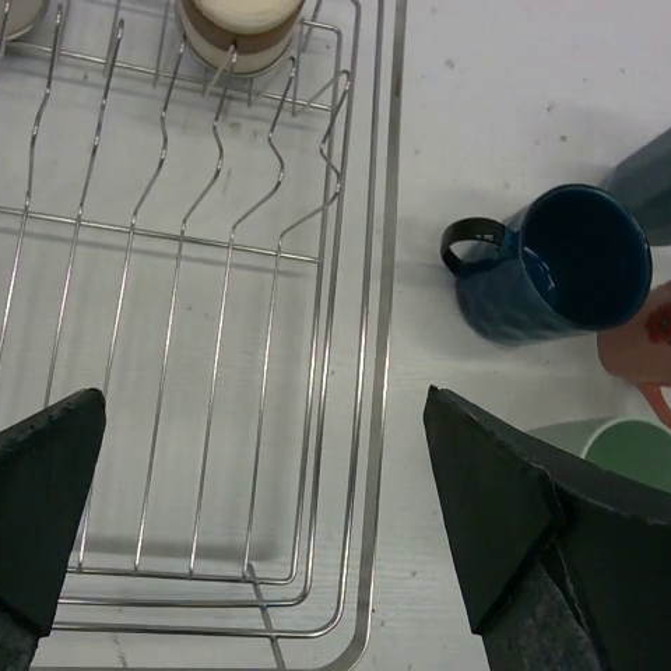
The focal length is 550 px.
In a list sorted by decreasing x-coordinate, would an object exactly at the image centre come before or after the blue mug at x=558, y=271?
after
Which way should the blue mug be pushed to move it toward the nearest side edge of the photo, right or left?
right
